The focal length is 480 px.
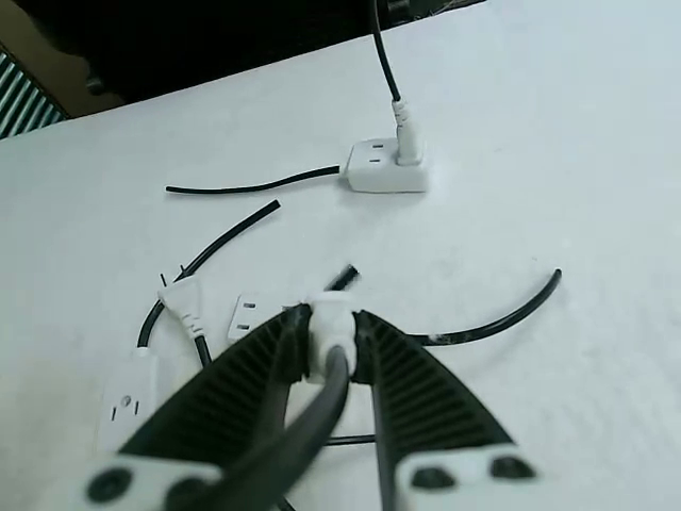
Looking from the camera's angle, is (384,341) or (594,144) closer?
(384,341)

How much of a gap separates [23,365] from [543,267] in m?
0.31

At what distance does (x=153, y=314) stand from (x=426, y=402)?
226mm

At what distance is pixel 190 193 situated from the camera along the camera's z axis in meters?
0.34

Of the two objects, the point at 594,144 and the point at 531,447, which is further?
the point at 594,144

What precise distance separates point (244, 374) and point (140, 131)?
1.188ft

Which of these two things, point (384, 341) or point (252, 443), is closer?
point (252, 443)

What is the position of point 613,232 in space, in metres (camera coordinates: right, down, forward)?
(0.138, -0.008, 0.240)

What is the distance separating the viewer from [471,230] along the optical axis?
0.865ft

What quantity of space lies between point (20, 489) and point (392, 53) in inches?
14.35

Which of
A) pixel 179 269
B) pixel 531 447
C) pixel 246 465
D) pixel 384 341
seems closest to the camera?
pixel 246 465

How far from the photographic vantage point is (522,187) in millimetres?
269

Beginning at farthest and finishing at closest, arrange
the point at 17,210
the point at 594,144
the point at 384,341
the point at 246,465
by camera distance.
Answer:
the point at 17,210, the point at 594,144, the point at 384,341, the point at 246,465

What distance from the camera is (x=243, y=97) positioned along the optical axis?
0.39 m

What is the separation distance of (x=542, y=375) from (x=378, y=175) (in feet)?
0.46

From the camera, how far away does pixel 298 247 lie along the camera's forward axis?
29.1cm

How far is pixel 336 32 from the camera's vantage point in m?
0.49

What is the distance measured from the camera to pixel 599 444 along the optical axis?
7.60 inches

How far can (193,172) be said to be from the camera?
14.12 inches

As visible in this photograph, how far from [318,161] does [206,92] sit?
5.96 inches

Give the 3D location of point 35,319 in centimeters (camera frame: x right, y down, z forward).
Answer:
(-19.6, 4.7, 31.9)

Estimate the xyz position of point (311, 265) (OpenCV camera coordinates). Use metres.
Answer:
(-0.014, 0.010, 0.281)

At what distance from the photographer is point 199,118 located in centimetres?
39.5
